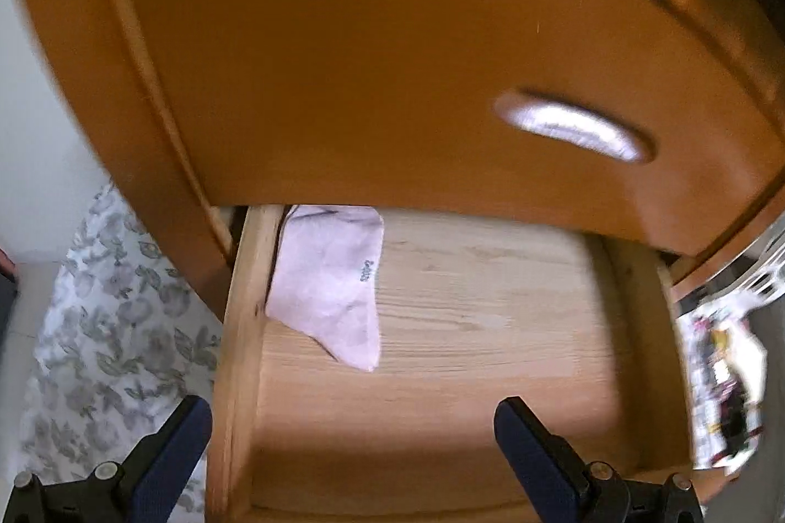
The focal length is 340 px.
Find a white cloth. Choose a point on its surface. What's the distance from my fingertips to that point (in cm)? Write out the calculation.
Where the fingertips would meet: at (350, 390), depth ≈ 13.1 cm
White cloth: at (323, 288), depth ≈ 24.6 cm
Forward = object depth - fingertip depth = 24.6 - 13.1 = 11.5 cm
Right of the fingertips ≈ -2.0 cm
Down from the fingertips ≈ -4.5 cm
Total distance = √(forward² + right² + down²) = √(11.5² + (-2.0)² + (-4.5)²) = 12.5 cm
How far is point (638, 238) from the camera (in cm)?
17.3
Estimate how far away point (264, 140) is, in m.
0.136
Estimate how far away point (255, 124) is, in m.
0.127
